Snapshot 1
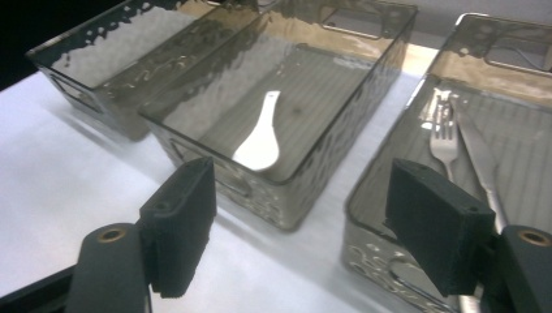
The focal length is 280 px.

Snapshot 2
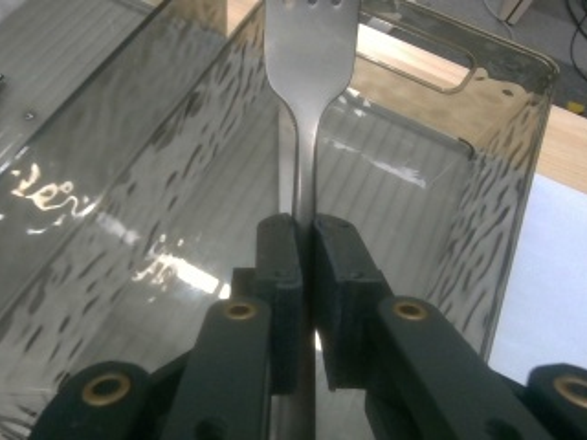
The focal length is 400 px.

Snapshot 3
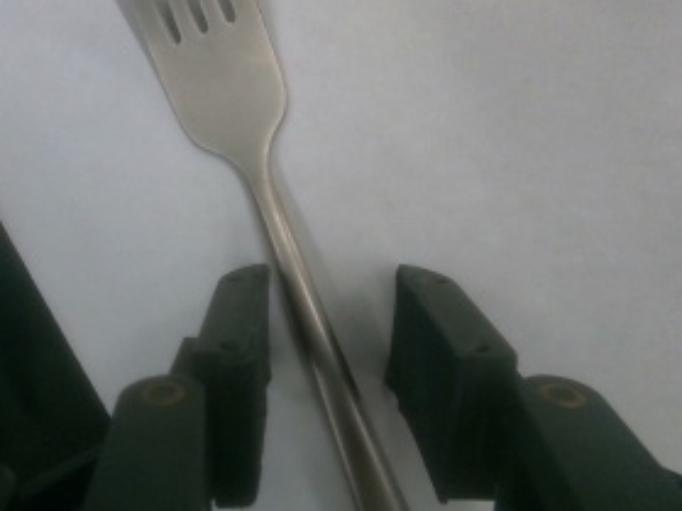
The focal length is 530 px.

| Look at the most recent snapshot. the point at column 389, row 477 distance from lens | 9.7cm |
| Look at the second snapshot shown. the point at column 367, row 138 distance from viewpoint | 27.3cm |
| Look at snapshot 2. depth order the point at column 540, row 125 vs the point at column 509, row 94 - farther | the point at column 509, row 94 |
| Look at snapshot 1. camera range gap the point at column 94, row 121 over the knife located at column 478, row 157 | 10.5cm |
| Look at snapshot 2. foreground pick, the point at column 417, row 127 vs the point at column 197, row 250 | the point at column 197, row 250 |
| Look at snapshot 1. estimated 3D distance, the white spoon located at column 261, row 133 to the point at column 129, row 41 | 28.3cm |
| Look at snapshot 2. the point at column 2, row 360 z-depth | 13.3cm |
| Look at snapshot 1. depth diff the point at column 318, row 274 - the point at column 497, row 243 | 14.7cm |
